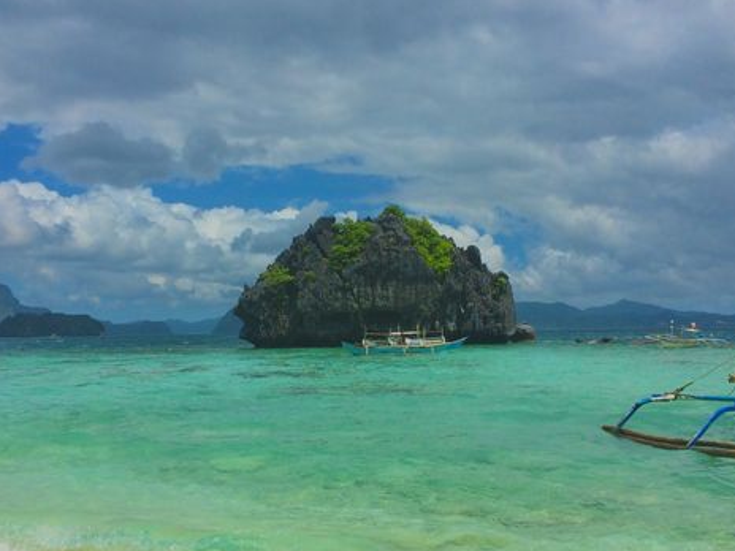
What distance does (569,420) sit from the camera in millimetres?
20733

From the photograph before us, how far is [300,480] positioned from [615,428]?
9257 mm

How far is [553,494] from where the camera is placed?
452 inches

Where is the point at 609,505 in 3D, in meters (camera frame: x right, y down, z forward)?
(3.80, 3.64, 10.73)

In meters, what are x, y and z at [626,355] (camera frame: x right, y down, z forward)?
(23.77, 7.42, 63.09)

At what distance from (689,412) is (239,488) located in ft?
52.3

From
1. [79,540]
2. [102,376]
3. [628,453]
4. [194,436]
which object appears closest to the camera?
[79,540]

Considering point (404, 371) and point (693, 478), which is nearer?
point (693, 478)

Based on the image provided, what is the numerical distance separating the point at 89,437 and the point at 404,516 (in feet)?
38.1

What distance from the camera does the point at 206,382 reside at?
37.3m

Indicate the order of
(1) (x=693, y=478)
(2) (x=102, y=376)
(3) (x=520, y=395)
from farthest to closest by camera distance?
(2) (x=102, y=376) > (3) (x=520, y=395) > (1) (x=693, y=478)

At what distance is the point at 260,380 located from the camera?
37891mm

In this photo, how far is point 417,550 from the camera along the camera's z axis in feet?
27.9

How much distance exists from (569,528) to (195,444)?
10491 mm

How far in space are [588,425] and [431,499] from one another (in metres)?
10.0

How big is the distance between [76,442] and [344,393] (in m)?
14.2

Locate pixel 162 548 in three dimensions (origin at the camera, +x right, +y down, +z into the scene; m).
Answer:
(-2.59, 3.46, 8.47)

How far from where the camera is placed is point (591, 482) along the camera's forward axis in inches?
488

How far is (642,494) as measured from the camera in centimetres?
1146

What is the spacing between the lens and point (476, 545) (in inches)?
343

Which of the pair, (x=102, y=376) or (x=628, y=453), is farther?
(x=102, y=376)

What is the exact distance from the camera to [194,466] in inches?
566

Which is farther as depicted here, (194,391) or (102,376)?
(102,376)
